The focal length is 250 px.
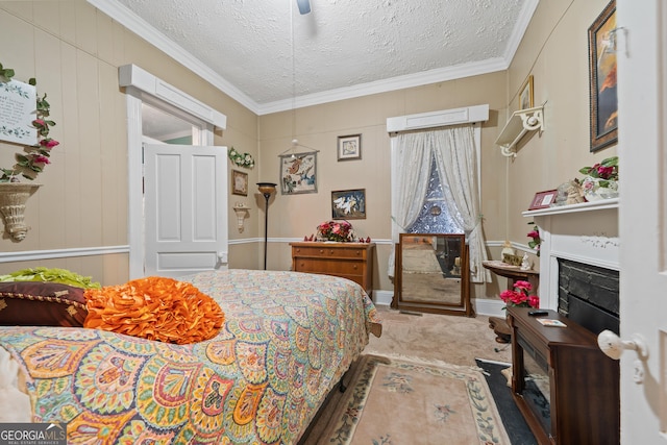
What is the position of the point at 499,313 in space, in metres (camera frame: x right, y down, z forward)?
(2.10, 1.15, 3.19)

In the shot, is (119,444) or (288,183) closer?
(119,444)

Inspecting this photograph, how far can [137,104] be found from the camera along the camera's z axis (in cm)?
253

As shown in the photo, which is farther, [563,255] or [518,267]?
[518,267]

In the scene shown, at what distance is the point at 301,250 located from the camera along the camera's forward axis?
365cm

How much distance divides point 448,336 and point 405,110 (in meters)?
2.90

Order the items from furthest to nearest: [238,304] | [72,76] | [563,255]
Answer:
[72,76] → [563,255] → [238,304]

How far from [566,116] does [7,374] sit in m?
2.76

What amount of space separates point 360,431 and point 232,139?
3.79m

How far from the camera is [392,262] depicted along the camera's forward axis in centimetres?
355

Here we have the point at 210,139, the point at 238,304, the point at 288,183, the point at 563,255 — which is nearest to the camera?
the point at 238,304

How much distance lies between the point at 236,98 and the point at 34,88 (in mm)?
2281

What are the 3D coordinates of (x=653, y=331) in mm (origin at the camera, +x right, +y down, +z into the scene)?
(698, 238, 550)

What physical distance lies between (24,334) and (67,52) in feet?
8.52

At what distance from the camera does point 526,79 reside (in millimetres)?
2471

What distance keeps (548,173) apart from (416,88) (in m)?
2.15

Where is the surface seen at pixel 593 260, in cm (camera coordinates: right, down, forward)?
(139, 20, 135)

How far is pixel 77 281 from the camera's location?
1.37 m

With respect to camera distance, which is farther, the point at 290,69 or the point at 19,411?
the point at 290,69

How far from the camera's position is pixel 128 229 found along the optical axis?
98.3 inches

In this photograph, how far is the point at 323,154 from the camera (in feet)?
13.0

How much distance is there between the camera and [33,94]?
184 cm

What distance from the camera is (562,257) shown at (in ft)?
5.48
